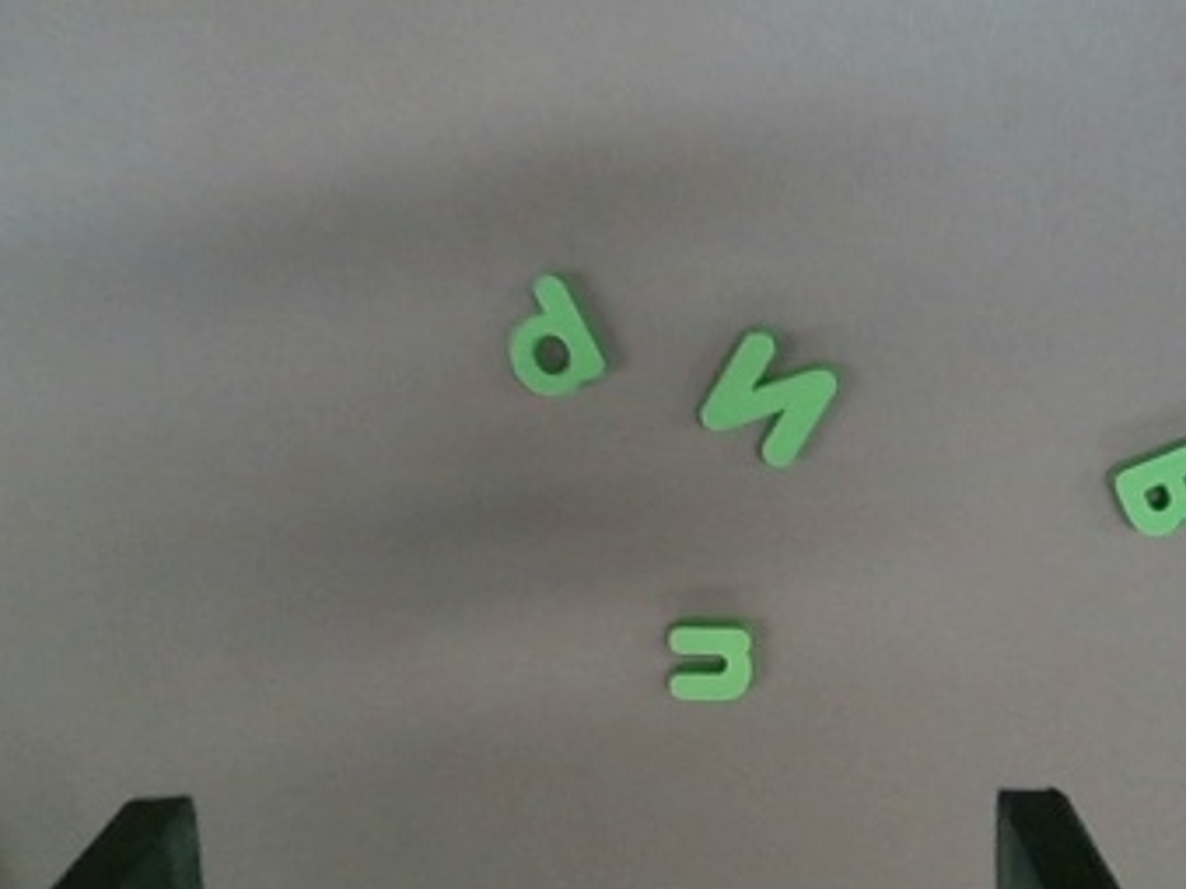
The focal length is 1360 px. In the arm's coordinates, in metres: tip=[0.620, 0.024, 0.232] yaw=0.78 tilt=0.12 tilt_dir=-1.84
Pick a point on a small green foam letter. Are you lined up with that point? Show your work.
Small green foam letter: pixel (739, 400)
Where the gripper would land: (728, 391)
Gap right in the image ≈ 0.004 m
Gap up in the image ≈ -0.002 m
Image right, in the arm's axes = (cos(yaw), sin(yaw)) = (cos(0.78), sin(0.78)) = (0.711, 0.703)
Image up, in the arm's axes = (-sin(yaw), cos(yaw)) = (-0.703, 0.711)
Move = gap right * image right + gap up * image up = 0.004 * (0.711, 0.703) + (-0.002) * (-0.703, 0.711) = (0.004, 0.001) m
Goal = tip + move = (0.620, 0.024) + (0.004, 0.001) = (0.624, 0.025) m
Distance to move = sqrt(0.004^2 + 0.001^2) = 0.004 m
Lined up (within 0.02 m)? 0.004 < 0.02, so yes
